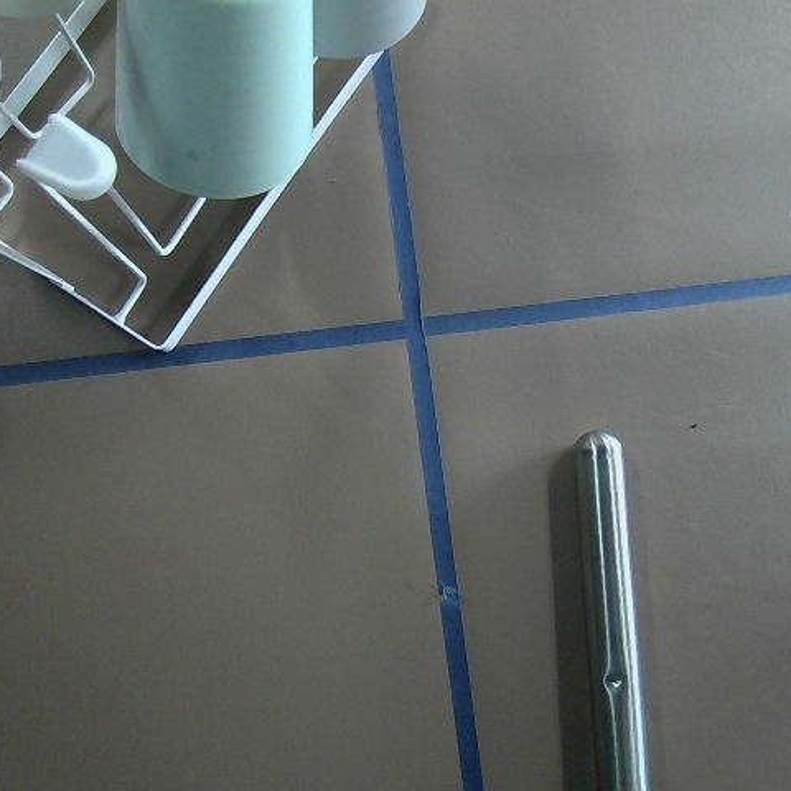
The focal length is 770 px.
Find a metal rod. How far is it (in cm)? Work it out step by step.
Pixel: (597, 454)
Opposite edges: (589, 613), (635, 610)
Apparent span = √((635 - 589)² + (613 - 610)²) = 46 px
Physical span ≈ 2.2 cm
Distance from the camera = focal length · physical span / apparent span = 770 · 2.2 / 46 = 36.8 cm
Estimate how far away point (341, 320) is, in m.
0.382
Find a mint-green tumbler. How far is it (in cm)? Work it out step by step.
Pixel: (213, 73)
Opposite edges: (117, 98), (312, 98)
Apparent span = 312 - 117 = 195 px
Physical span ≈ 6.8 cm
Distance from the camera = focal length · physical span / apparent span = 770 · 6.8 / 195 = 26.9 cm
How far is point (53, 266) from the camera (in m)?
0.374
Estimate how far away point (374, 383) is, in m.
0.382
